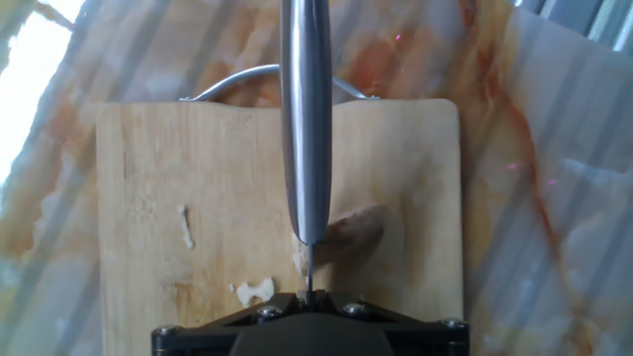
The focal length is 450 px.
Q: Report the depth value at the spot at [284, 192].
A: 0.289m.
Q: Can you estimate how far the spot at [284, 192] is from the spot at [406, 61]?
A: 0.124m.
Q: Estimate the distance between the camera and the spot at [406, 61].
A: 0.310m.
Q: What is the depth value of the spot at [126, 277]?
A: 0.285m.
